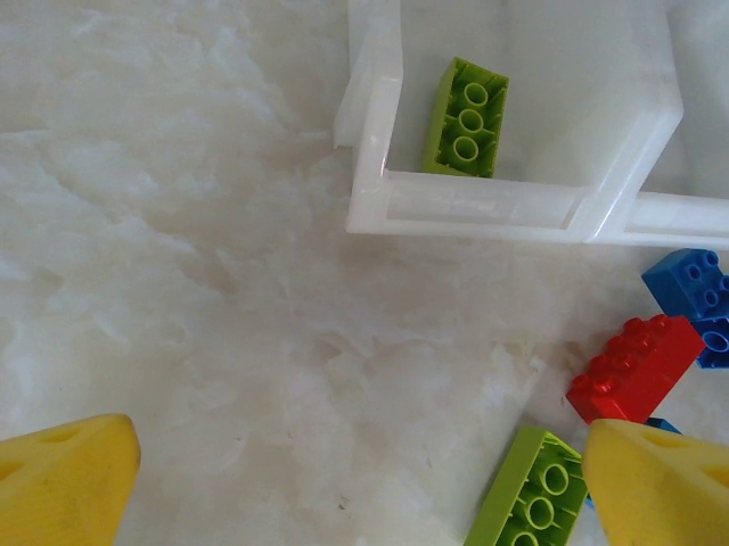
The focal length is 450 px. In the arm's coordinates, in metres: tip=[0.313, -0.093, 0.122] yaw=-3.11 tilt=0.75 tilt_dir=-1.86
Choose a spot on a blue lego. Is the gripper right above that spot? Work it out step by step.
Blue lego: at (714, 330)
Where the gripper would land: (288, 412)
Error right in the image ~ 0.223 m
Error up in the image ~ 0.042 m
Image right, in the arm's axes = (cos(yaw), sin(yaw)) = (cos(-3.11), sin(-3.11)) = (-1.000, -0.032)
Image up, in the arm's axes = (-sin(yaw), cos(yaw)) = (0.032, -1.000)
Move = error right * image right + error up * image up = 0.223 * (-1.000, -0.032) + 0.042 * (0.032, -1.000) = (-0.222, -0.049) m
Goal = tip + move = (0.313, -0.093) + (-0.222, -0.049) = (0.091, -0.142) m
Length of the move = sqrt((-0.222)**2 + (-0.049)**2) = 0.227 m
Lined up (within 0.02 m)? 0.227 >= 0.02, so no
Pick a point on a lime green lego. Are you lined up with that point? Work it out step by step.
Lime green lego: at (535, 499)
Where the gripper would land: (288, 412)
Error right in the image ~ 0.106 m
Error up in the image ~ -0.036 m
Image right, in the arm's axes = (cos(yaw), sin(yaw)) = (cos(-3.11), sin(-3.11)) = (-1.000, -0.032)
Image up, in the arm's axes = (-sin(yaw), cos(yaw)) = (0.032, -1.000)
Move = error right * image right + error up * image up = 0.106 * (-1.000, -0.032) + (-0.036) * (0.032, -1.000) = (-0.107, 0.033) m
Goal = tip + move = (0.313, -0.093) + (-0.107, 0.033) = (0.206, -0.060) m
Length of the move = sqrt((-0.107)**2 + 0.033**2) = 0.112 m
Lined up (within 0.02 m)? 0.112 >= 0.02, so no
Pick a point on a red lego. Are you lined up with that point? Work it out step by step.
Red lego: at (644, 361)
Where the gripper would land: (288, 412)
Error right in the image ~ 0.163 m
Error up in the image ~ 0.024 m
Image right, in the arm's axes = (cos(yaw), sin(yaw)) = (cos(-3.11), sin(-3.11)) = (-1.000, -0.032)
Image up, in the arm's axes = (-sin(yaw), cos(yaw)) = (0.032, -1.000)
Move = error right * image right + error up * image up = 0.163 * (-1.000, -0.032) + 0.024 * (0.032, -1.000) = (-0.162, -0.029) m
Goal = tip + move = (0.313, -0.093) + (-0.162, -0.029) = (0.151, -0.122) m
Length of the move = sqrt((-0.162)**2 + (-0.029)**2) = 0.165 m
Lined up (within 0.02 m)? 0.165 >= 0.02, so no
